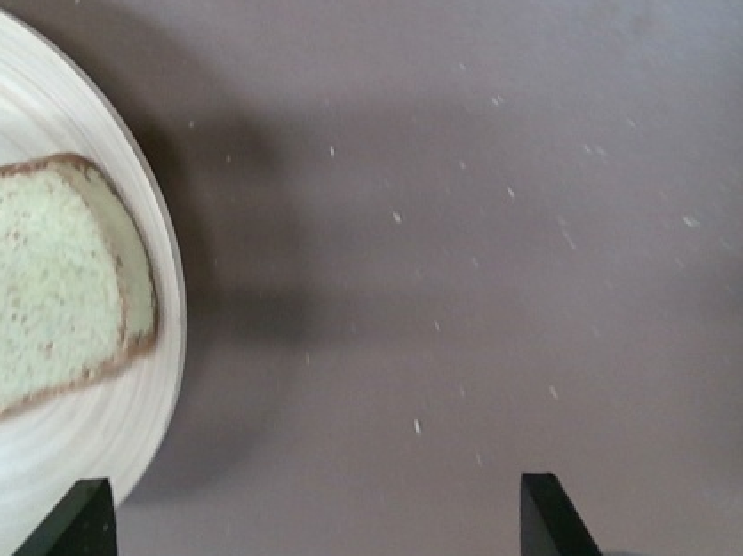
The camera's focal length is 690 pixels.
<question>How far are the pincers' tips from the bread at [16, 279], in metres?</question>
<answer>0.217 metres</answer>
